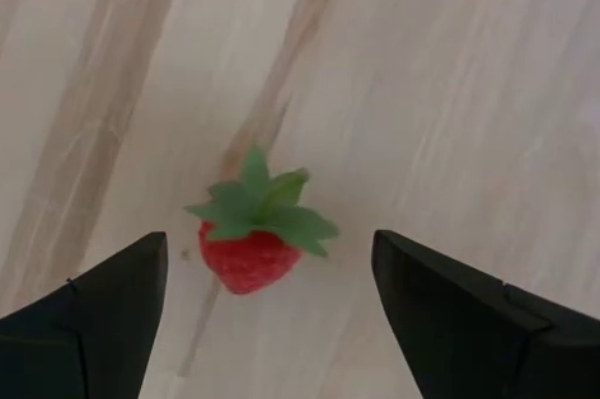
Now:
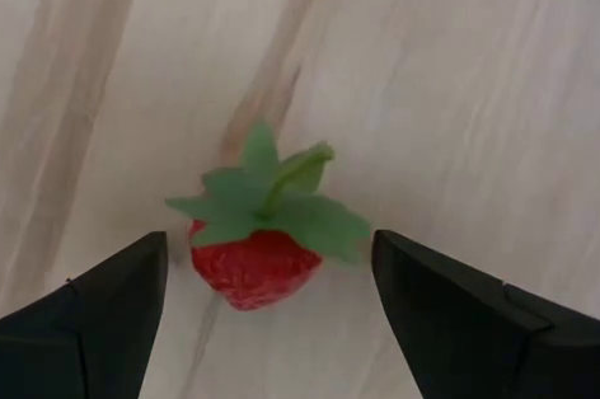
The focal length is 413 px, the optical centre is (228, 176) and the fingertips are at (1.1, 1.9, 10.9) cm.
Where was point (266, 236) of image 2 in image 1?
[259, 235]
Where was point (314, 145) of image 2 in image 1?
[295, 170]
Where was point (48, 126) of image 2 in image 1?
[86, 141]
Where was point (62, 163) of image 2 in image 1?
[96, 171]
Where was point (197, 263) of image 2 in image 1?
[204, 254]
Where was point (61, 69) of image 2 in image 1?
[98, 96]
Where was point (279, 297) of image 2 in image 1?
[267, 284]
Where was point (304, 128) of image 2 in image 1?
[290, 149]
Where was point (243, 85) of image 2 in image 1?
[242, 116]
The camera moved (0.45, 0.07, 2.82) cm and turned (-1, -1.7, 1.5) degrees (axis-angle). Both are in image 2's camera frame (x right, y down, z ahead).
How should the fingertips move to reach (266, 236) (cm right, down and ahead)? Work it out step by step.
In image 1: (259, 235)
Lens distortion: small
Without the rotation = (259, 235) rotated by (1, 1.7, -1.5) degrees = (273, 227)
Parallax in y = 227 - 236 = -9 px, too small to triangulate
Estimated depth ≈ 8.5 cm
Right of the camera = (x - centre x) * depth / focal length = (266 - 228) * 8.5 / 413 = 0.8 cm
Down from the camera = (y - centre y) * depth / focal length = (236 - 176) * 8.5 / 413 = 1.2 cm
From the fingertips = (right, down, depth) - fingertips = (0.8, 1.2, 8.5) - (1.1, 1.9, 10.9) = (-0.3, -0.7, -2.4) cm
If I closed now, would that point be between the fingertips? maybe
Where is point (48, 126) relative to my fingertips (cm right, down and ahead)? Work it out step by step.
In image 1: (86, 141)
Lens distortion: small
Without the rotation = (86, 141) rotated by (1, 1.7, -1.5) degrees = (98, 138)
Parallax in x = 98 - 48 = 50 px
Pixels from centre = 98 - 228 = -130 px
Depth = (focal length * move right - pixels from centre * move ahead) / parallax = (413 * 0.45 - (-130) * 2.82) / 50 = (185.85 - (-366.6)) / 50 = 552.45 / 50 = 11.0 cm
Right of the camera = (x - centre x) * depth / focal length = (48 - 228) * 11.0 / 413 = -4.8 cm
Down from the camera = (y - centre y) * depth / focal length = (126 - 176) * 11.0 / 413 = -1.3 cm
From the fingertips = (right, down, depth) - fingertips = (-4.8, -1.3, 11.0) - (1.1, 1.9, 10.9) = (-5.9, -3.2, 0.1) cm
If I closed now, would that point be between the fingertips? no
